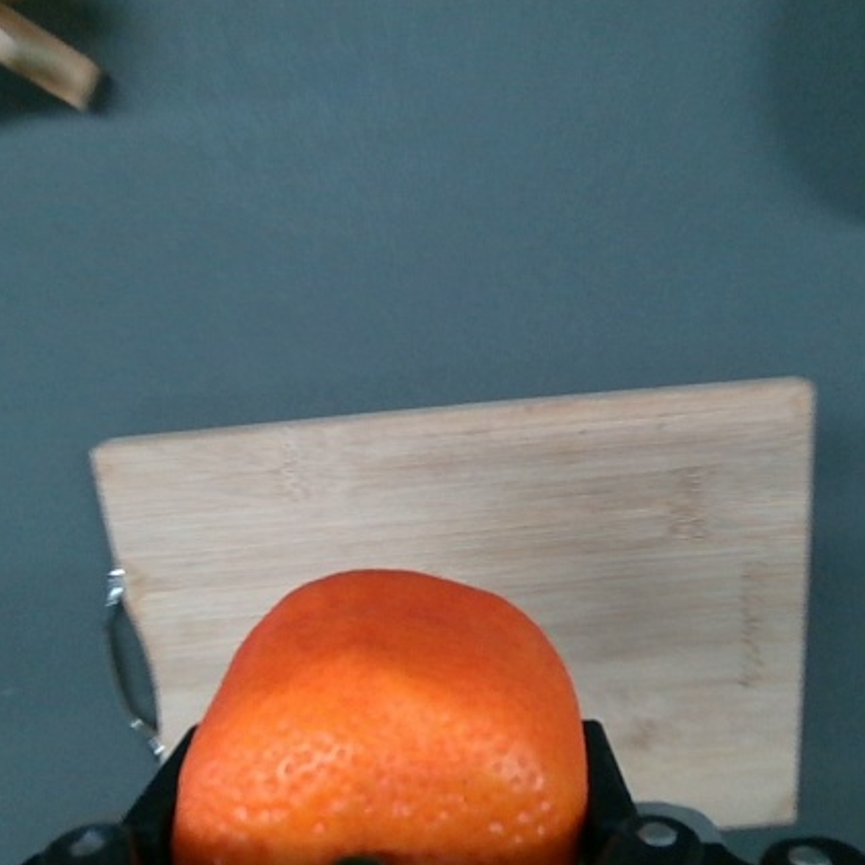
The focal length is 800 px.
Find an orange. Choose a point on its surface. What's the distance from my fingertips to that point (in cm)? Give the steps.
Where the fingertips would meet: pixel (397, 790), depth: about 16.4 cm
Orange: pixel (385, 787), depth: about 10.9 cm
Ahead = object depth - fingertip depth = 10.9 - 16.4 = -5.5 cm
Right of the fingertips: about 0.2 cm
Down from the fingertips: about -2.1 cm
Straight-line distance = sqrt(ahead^2 + right^2 + down^2) = sqrt((-5.5)^2 + 0.2^2 + (-2.1)^2) = 5.9 cm
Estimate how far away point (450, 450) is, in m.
0.364
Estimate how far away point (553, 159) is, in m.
0.341
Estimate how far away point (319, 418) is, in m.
0.371
